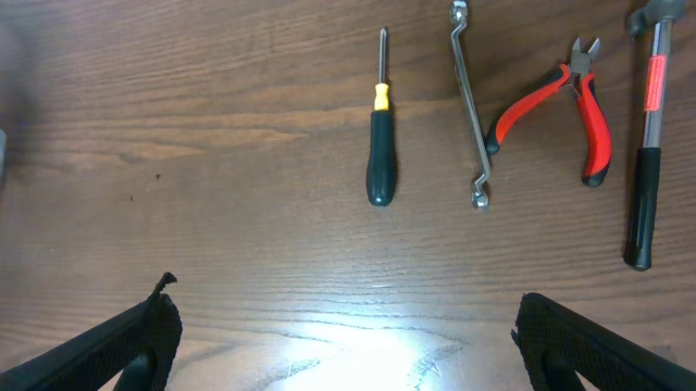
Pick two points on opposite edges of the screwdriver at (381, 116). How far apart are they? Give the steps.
Physical span ≈ 14.9 cm
Edge pixels: (381, 30), (381, 205)
Span in the image = 205 - 30 = 175 px
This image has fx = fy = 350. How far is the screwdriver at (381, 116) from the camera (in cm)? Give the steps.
Distance from the camera = focal length × physical span / span in the image = 350 × 14.9 / 175 = 29.8 cm
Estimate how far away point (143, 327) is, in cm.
8.0
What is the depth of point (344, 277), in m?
0.294
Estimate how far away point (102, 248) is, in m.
0.359
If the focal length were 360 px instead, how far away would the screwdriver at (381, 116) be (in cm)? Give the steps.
Distance from the camera = focal length × physical span / span in the image = 360 × 14.9 / 175 = 30.7 cm
